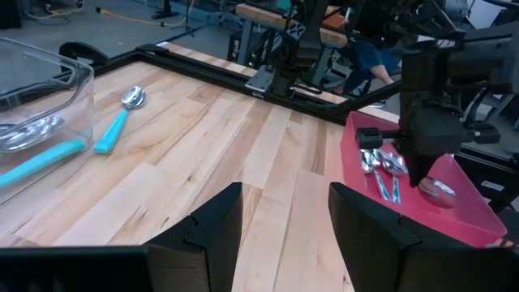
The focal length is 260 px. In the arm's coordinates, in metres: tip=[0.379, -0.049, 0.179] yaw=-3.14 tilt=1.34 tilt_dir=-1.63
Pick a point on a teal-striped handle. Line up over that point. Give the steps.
Teal-striped handle: pixel (66, 148)
Where the gripper would land: below the picture
Gap right in the picture ≈ -0.229 m
Gap up in the picture ≈ 0.196 m
Picture right, in the arm's axes = (cos(yaw), sin(yaw)) = (cos(-3.14), sin(-3.14)) = (-1.000, -0.002)
Picture up, in the arm's axes = (-sin(yaw), cos(yaw)) = (0.002, -1.000)
Move = gap right × picture right + gap up × picture up = -0.229 × (-1.000, -0.002) + 0.196 × (0.002, -1.000) = (0.229, -0.196) m
New position = tip + move = (0.379, -0.049) + (0.229, -0.196) = (0.608, -0.245) m
Length of the move = √(0.229² + (-0.196)²) = 0.301 m
Already lined up (within 0.02 m)? 0.301 ≥ 0.02, so no
